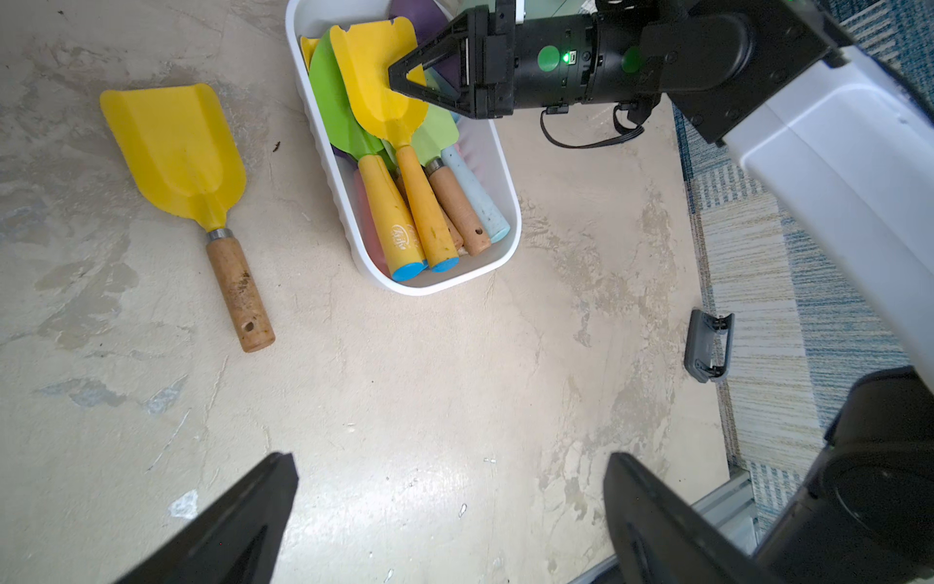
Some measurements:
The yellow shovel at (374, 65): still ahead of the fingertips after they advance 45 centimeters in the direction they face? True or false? false
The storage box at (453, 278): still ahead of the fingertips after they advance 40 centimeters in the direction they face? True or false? false
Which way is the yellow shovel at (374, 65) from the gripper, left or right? left
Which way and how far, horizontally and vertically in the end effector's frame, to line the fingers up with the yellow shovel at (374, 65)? 6.2 centimeters to the left and 11.6 centimeters up
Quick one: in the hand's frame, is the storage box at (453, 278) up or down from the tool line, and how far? 3.2 centimeters down
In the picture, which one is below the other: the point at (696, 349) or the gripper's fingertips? the gripper's fingertips
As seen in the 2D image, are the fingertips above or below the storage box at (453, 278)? below
